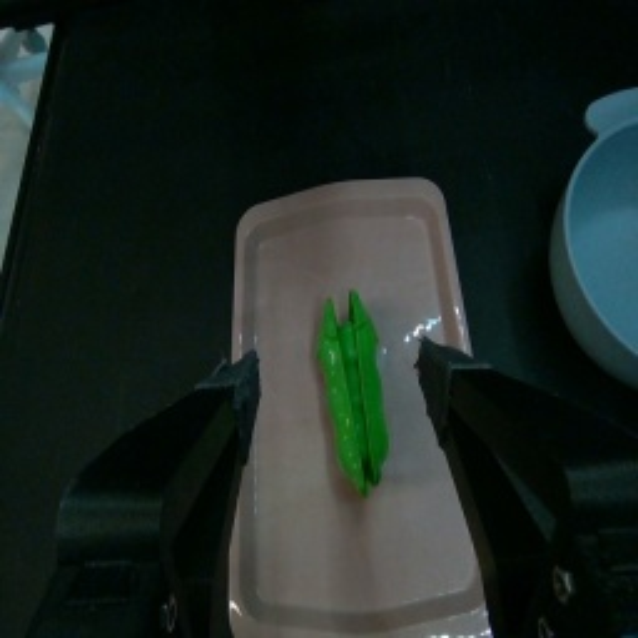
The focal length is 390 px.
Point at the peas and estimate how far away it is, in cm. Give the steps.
Pixel: (355, 382)
Edges: (328, 395), (383, 390)
Apparent size = sqrt((383 - 328)**2 + (395 - 390)**2) = 55 px
Real size ~ 3.1 cm
Depth = focal length * real size / apparent size = 390 * 3.1 / 55 = 22.0 cm
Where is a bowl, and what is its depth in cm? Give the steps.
Pixel: (601, 250)
Edges: (593, 103), (593, 360)
Apparent size = 360 - 103 = 257 px
Real size ~ 16.6 cm
Depth = focal length * real size / apparent size = 390 * 16.6 / 257 = 25.2 cm
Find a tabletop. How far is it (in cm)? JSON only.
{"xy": [148, 150], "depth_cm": 31.9}
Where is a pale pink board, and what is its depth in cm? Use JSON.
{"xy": [275, 537], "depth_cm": 21.8}
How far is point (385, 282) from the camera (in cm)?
25.7
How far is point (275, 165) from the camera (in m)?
0.299
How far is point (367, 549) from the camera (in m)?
0.211
